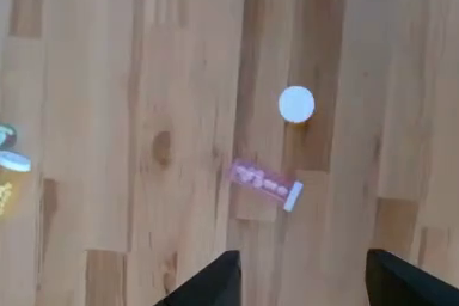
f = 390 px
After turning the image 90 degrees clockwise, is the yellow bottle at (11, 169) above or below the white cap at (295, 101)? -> above
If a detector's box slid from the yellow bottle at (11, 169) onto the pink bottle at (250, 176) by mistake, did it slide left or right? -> right
